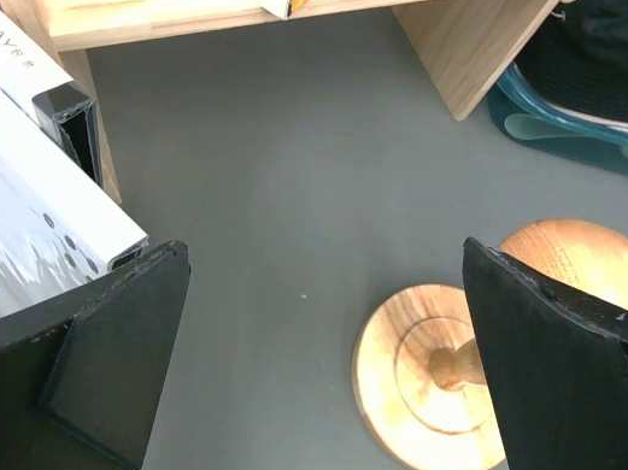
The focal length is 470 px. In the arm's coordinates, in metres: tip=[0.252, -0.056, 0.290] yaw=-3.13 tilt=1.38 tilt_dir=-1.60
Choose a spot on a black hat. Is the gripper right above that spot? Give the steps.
Black hat: at (612, 56)
Where the gripper would land: (260, 373)
Error right in the image ≈ 0.278 m
Error up in the image ≈ 0.248 m
Image right, in the arm's axes = (cos(yaw), sin(yaw)) = (cos(-3.13), sin(-3.13)) = (-1.000, -0.012)
Image up, in the arm's axes = (-sin(yaw), cos(yaw)) = (0.012, -1.000)
Move = error right × image right + error up × image up = 0.278 × (-1.000, -0.012) + 0.248 × (0.012, -1.000) = (-0.275, -0.251) m
Target = tip + move = (0.252, -0.056) + (-0.275, -0.251) = (-0.023, -0.307) m
Length of the move = √((-0.275)² + (-0.251)²) = 0.372 m
Lined up (within 0.02 m)? 0.372 ≥ 0.02, so no
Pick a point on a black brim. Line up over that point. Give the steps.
Black brim: at (575, 81)
Where the gripper would land: (260, 373)
Error right in the image ≈ 0.276 m
Error up in the image ≈ 0.257 m
Image right, in the arm's axes = (cos(yaw), sin(yaw)) = (cos(-3.13), sin(-3.13)) = (-1.000, -0.012)
Image up, in the arm's axes = (-sin(yaw), cos(yaw)) = (0.012, -1.000)
Move = error right × image right + error up × image up = 0.276 × (-1.000, -0.012) + 0.257 × (0.012, -1.000) = (-0.273, -0.260) m
Target = tip + move = (0.252, -0.056) + (-0.273, -0.260) = (-0.021, -0.316) m
Length of the move = √((-0.273)² + (-0.260)²) = 0.377 m
Lined up already (within 0.02 m)? 0.377 ≥ 0.02, so no
